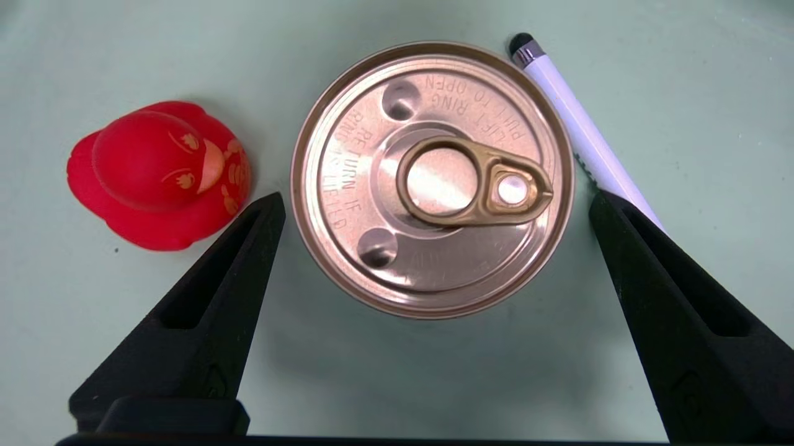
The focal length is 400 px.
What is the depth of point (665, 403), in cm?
8.1
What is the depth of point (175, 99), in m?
0.14
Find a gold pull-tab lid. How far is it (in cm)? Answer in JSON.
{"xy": [513, 192], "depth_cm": 9.6}
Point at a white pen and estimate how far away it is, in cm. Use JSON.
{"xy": [593, 153], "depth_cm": 12.4}
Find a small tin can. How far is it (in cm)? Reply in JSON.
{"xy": [431, 181], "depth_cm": 9.8}
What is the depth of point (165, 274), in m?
0.14
